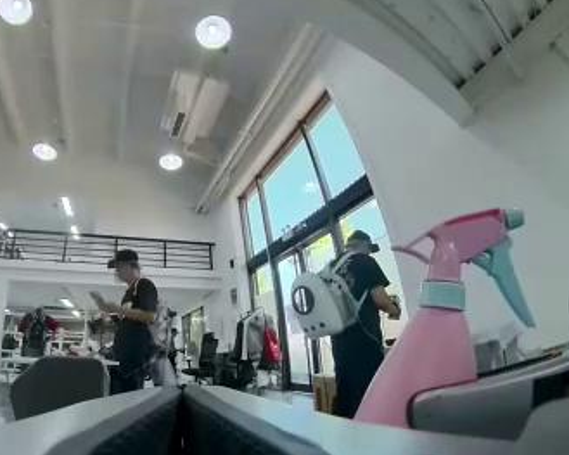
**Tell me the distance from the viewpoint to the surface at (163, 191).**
6.04 m

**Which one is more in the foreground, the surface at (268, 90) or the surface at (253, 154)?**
The surface at (268, 90)

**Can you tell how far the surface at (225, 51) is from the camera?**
4.20 m

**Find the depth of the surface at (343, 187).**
3.80 m

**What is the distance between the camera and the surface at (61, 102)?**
3.74 m

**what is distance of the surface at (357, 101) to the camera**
3.32 m

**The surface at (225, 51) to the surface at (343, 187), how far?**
3.08 m

